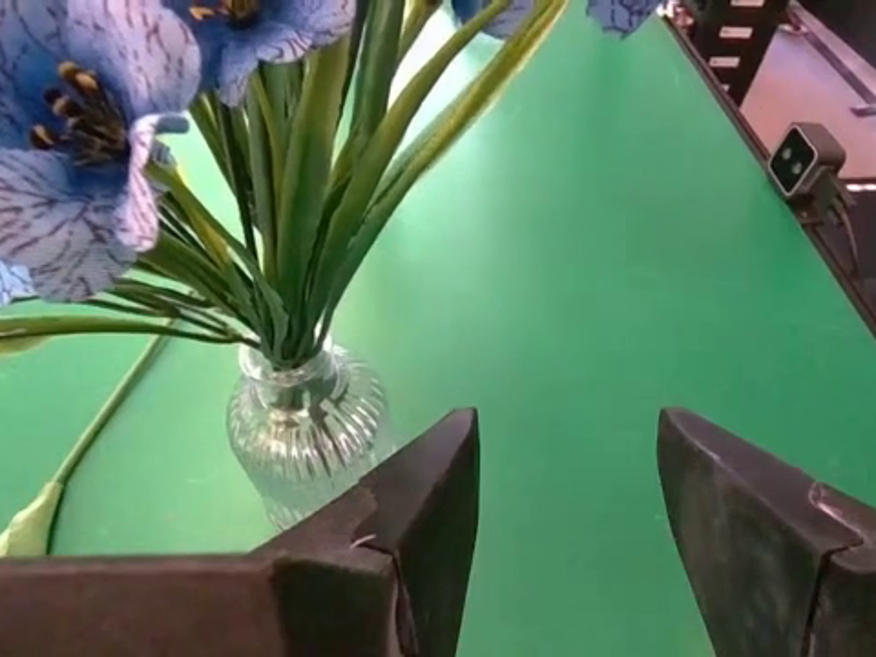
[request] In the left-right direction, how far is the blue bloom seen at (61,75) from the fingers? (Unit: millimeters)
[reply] 57 millimeters left
